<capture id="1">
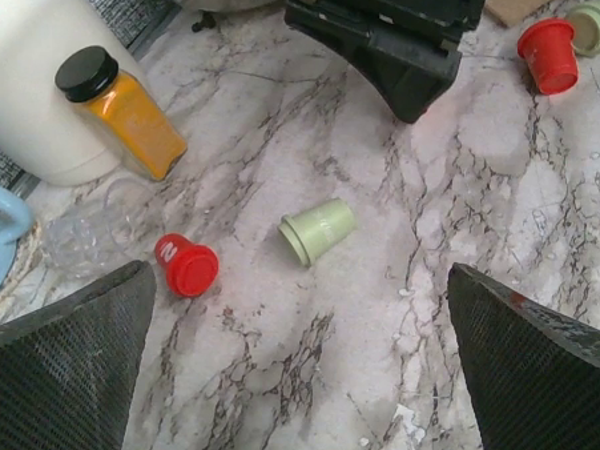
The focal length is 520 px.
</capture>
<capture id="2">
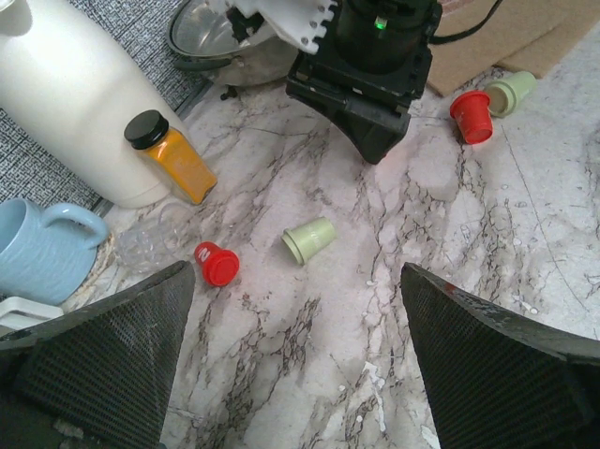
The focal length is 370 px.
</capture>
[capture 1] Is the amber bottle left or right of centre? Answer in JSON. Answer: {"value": "left"}
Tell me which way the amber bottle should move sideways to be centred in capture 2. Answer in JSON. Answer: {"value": "right"}
